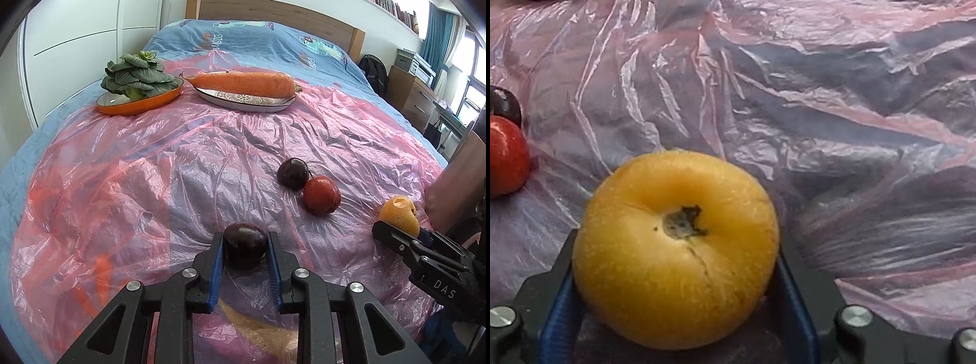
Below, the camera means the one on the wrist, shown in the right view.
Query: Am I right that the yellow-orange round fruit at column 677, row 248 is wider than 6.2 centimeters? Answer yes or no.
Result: no
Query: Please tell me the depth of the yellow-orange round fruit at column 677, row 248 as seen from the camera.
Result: 8.6 centimeters
